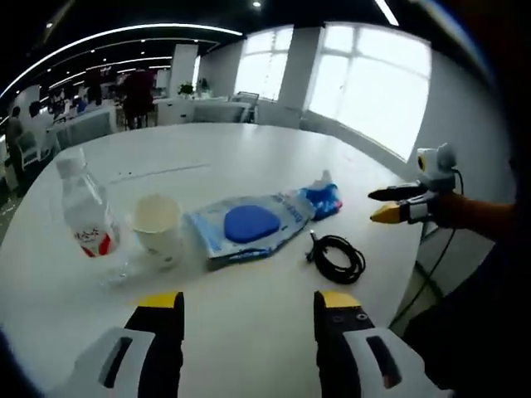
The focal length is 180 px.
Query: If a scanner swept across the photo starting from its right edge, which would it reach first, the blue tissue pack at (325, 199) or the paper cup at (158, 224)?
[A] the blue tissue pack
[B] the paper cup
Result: [A] the blue tissue pack
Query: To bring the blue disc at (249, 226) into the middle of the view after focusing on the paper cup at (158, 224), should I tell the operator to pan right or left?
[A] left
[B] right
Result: [B] right
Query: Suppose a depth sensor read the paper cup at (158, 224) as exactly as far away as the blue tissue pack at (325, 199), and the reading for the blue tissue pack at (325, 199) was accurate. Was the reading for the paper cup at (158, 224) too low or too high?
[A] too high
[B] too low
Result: [A] too high
